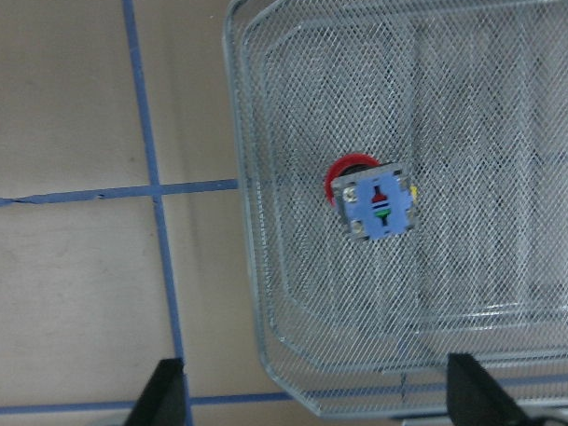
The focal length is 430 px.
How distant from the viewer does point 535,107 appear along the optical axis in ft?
1.294

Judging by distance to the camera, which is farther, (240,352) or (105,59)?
(240,352)

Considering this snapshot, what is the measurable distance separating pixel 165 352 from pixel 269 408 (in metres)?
0.130

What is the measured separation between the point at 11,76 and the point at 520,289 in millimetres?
543

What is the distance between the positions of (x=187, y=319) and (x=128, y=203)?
137mm

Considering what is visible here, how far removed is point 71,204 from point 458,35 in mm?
407

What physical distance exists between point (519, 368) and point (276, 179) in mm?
324

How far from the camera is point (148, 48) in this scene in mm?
406

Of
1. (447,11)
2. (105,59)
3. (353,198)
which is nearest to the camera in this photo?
(353,198)

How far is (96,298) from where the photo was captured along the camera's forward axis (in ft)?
1.517

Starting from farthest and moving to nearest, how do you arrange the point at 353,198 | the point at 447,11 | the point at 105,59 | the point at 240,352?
the point at 240,352
the point at 105,59
the point at 447,11
the point at 353,198

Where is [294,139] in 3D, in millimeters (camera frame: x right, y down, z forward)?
(10, -70, 406)

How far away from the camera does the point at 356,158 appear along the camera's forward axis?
0.391 metres

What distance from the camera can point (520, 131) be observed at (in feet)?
1.311

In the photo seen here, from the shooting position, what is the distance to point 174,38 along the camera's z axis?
1.324ft

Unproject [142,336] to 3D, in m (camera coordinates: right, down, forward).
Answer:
(-0.154, 0.134, 0.470)

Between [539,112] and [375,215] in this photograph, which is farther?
[539,112]

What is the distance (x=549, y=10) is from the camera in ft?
1.226

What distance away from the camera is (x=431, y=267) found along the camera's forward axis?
1.408 feet

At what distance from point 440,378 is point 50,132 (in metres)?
0.474

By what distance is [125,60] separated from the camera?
0.409 metres

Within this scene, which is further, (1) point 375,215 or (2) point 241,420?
(2) point 241,420

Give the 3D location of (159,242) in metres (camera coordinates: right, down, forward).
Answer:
(-0.129, 0.031, 0.446)
